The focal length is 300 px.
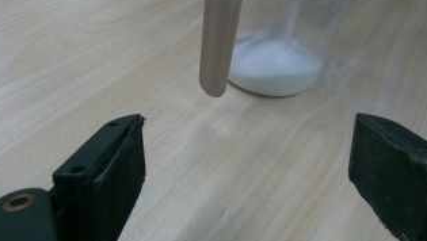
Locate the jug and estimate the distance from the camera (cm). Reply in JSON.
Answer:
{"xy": [288, 29], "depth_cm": 15.7}

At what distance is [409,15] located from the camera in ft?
0.914

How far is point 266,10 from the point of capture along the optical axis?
14.9 centimetres

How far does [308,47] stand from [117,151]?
0.131m

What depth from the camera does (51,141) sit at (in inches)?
6.55

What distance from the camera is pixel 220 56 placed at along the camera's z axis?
0.468 ft

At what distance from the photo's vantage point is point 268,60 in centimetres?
17.3

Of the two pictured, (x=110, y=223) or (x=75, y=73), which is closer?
(x=110, y=223)

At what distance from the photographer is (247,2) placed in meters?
0.150

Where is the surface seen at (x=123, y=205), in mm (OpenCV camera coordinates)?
(-25, 24, 84)

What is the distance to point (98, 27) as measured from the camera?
0.770 feet

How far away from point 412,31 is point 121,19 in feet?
0.857

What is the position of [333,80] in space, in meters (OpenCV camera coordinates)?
(0.088, -0.029, 0.212)

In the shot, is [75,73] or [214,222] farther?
[75,73]

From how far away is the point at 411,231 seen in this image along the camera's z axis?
0.231 ft

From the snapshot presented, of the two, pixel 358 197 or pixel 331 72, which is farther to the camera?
pixel 331 72

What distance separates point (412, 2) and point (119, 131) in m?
0.343

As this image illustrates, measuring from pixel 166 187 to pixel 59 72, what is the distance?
11.4 centimetres
